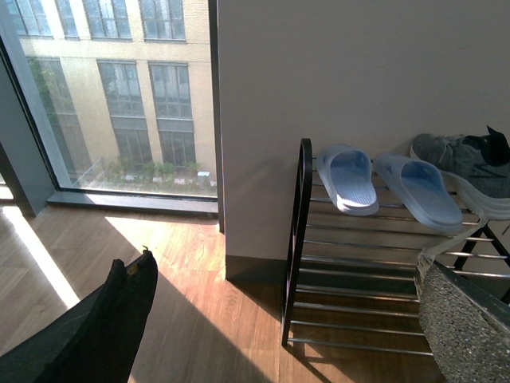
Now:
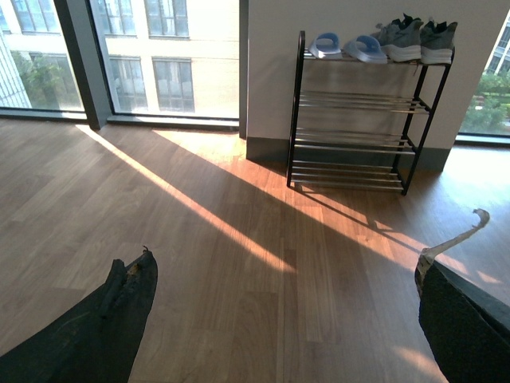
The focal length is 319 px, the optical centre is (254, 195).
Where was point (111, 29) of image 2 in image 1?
[110, 30]
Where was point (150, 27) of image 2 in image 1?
[148, 27]
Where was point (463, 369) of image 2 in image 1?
on the gripper
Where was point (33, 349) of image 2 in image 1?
on the gripper
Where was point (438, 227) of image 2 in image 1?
hidden
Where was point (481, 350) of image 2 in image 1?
on the gripper
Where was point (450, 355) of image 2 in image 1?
on the gripper
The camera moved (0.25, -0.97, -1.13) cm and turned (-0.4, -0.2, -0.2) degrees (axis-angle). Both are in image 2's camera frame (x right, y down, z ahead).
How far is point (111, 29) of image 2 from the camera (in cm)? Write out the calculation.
Same point in image 1: (110, 30)
Lens distortion: small
With the camera's turn undone = (110, 30) rotated by (0.4, 0.2, 0.2) degrees = (111, 27)
Shift in y = 27 - 29 = -2 px, too small to triangulate
Estimated depth ~ 158.0 cm
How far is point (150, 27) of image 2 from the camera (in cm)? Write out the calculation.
Same point in image 1: (148, 27)
Lens distortion: small
With the camera's turn undone = (148, 27) rotated by (0.4, 0.2, 0.2) degrees = (149, 24)
Shift in y = 24 - 27 = -3 px, too small to triangulate
Estimated depth ~ 155.8 cm
